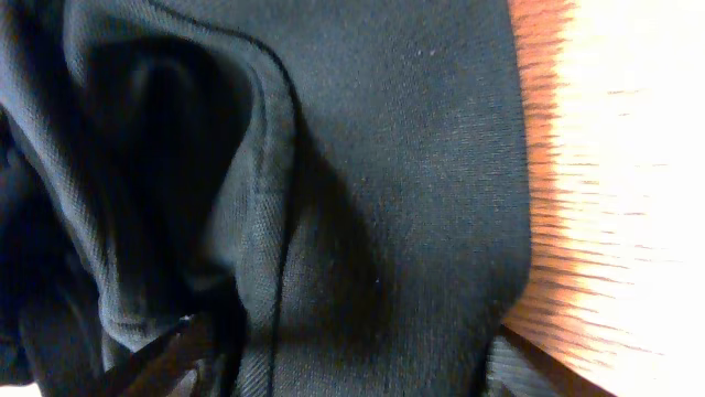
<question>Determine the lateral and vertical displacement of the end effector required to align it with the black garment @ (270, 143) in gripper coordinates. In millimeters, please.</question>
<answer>19 millimeters to the left; 47 millimeters up</answer>
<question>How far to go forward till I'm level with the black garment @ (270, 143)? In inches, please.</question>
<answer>0.5 inches</answer>
